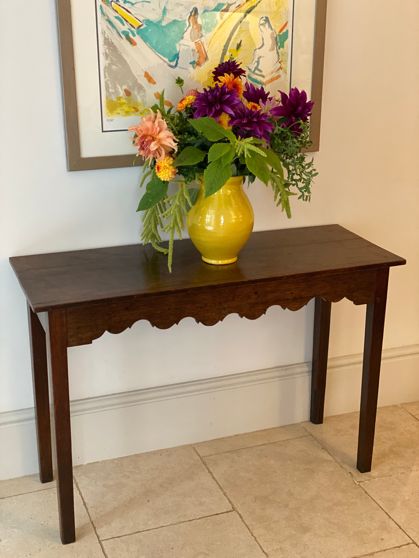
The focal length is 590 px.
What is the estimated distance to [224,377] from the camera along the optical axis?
2316 millimetres

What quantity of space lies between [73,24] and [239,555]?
65.5 inches

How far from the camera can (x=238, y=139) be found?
5.40 ft

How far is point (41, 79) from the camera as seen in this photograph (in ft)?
5.82

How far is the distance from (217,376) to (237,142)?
3.41ft

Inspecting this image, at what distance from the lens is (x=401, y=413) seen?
256cm

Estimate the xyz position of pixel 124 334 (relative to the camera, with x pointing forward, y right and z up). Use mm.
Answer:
(2115, -307, -199)

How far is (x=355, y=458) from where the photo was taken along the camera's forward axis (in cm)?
224

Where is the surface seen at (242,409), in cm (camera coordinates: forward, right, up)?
(237, 13, -53)

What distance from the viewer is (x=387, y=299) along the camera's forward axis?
2.50 meters

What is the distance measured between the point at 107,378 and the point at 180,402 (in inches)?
12.0

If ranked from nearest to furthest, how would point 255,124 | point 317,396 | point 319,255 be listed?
point 255,124 < point 319,255 < point 317,396

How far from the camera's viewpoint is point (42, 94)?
1.79 metres

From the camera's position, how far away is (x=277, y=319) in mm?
2336

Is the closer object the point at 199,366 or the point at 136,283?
the point at 136,283

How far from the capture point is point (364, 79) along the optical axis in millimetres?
2160

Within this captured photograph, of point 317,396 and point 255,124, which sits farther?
point 317,396

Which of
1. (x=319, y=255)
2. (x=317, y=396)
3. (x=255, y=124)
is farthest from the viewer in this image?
(x=317, y=396)

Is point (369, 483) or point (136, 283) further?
point (369, 483)

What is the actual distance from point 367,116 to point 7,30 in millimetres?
1287

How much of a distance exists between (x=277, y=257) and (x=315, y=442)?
85cm

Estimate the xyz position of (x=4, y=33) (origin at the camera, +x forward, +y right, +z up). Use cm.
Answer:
(171, -60, 72)

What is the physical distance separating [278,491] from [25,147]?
4.68 ft
